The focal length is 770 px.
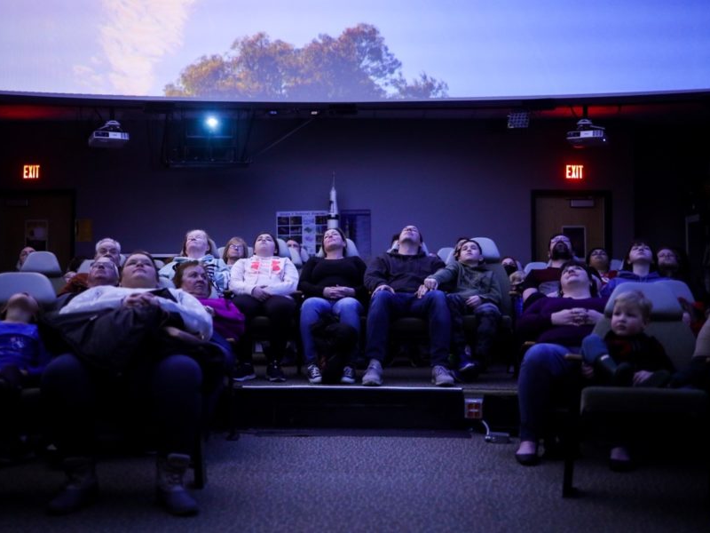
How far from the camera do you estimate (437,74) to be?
7574 millimetres

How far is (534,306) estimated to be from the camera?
14.0ft

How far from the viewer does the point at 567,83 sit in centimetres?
755

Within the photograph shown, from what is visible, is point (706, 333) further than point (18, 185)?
No

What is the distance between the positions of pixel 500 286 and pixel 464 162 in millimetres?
4246

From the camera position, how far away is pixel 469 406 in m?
4.11

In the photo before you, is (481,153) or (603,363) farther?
(481,153)

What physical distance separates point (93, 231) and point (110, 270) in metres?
5.77

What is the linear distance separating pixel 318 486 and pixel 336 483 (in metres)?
0.08

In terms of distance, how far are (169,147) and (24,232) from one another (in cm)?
207

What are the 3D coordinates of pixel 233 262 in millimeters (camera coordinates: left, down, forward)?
(902, -30, 5743)

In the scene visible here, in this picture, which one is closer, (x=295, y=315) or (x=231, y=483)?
(x=231, y=483)

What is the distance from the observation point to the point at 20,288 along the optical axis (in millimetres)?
3630

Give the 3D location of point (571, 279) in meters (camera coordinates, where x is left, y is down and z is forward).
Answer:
(-1.20, 0.07, 4.34)

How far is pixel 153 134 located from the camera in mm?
9153

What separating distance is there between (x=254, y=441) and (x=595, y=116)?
6.72m

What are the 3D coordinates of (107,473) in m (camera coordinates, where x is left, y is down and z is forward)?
(1.06, 0.88, 3.30)

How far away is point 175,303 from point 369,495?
1053 millimetres

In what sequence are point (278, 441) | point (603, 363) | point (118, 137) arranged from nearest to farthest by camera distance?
point (603, 363)
point (278, 441)
point (118, 137)

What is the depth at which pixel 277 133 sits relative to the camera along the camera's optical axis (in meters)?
9.18

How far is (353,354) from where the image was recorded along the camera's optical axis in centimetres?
460

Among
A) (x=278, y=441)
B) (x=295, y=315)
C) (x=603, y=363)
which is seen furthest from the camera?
(x=295, y=315)

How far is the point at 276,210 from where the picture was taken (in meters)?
9.17
